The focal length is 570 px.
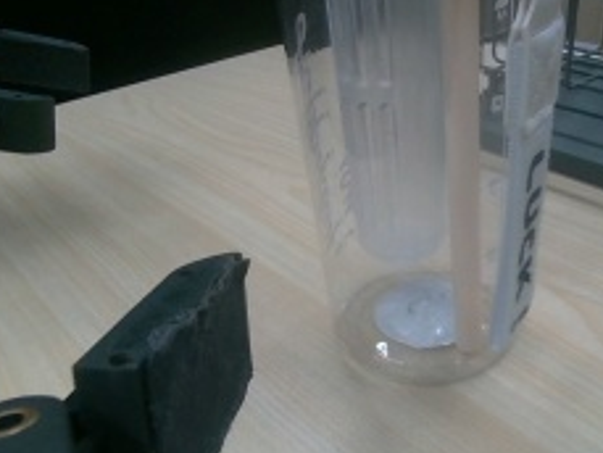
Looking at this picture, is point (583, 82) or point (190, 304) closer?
point (190, 304)

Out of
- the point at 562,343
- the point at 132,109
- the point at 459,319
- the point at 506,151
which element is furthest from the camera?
the point at 132,109

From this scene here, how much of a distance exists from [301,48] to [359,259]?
0.063 meters

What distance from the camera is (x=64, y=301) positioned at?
0.268m

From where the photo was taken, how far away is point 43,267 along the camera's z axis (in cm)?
29.5

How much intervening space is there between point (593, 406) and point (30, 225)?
0.972ft

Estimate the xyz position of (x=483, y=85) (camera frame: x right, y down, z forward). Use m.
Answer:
(0.042, -0.033, 0.129)

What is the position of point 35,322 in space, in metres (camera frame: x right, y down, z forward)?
(-0.109, 0.041, 0.259)

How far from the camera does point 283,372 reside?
0.210m

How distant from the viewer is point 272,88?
496mm

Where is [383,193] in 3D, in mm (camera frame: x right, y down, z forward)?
(23, -9, 155)

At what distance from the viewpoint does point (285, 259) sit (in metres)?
0.273

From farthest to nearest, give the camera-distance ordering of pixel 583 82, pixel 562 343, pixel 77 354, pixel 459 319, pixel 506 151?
pixel 583 82 > pixel 77 354 > pixel 562 343 > pixel 459 319 > pixel 506 151

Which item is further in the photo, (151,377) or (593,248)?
(593,248)

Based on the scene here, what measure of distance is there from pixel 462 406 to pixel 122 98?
0.423m

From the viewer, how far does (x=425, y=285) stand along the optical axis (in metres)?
0.165

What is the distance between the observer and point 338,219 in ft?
0.567

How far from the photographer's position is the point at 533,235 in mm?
156

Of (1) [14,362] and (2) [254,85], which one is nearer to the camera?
(1) [14,362]

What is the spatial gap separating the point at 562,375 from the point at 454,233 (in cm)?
7.9

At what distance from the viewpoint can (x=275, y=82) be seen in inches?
20.07

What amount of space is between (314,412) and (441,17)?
130 mm

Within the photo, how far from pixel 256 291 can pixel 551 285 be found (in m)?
0.127
